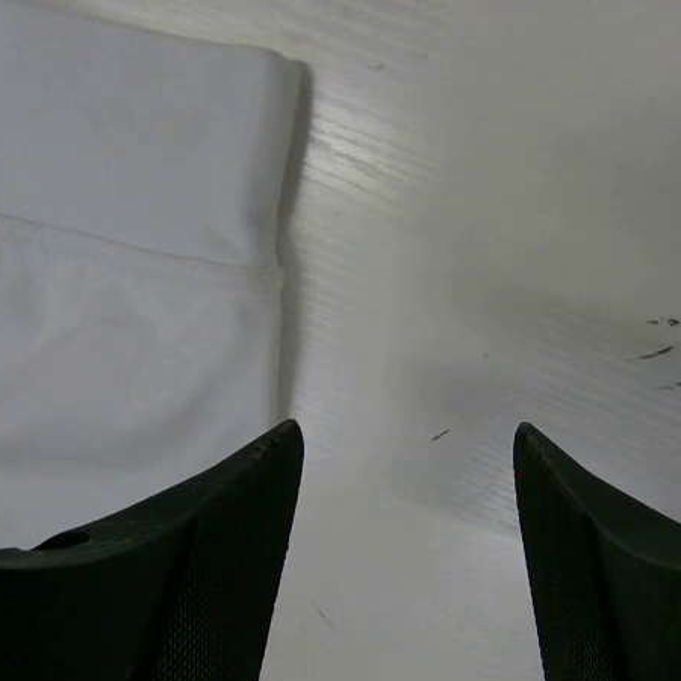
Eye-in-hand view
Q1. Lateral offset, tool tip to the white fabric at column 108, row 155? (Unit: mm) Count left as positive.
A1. 103

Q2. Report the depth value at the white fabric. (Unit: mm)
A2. 199

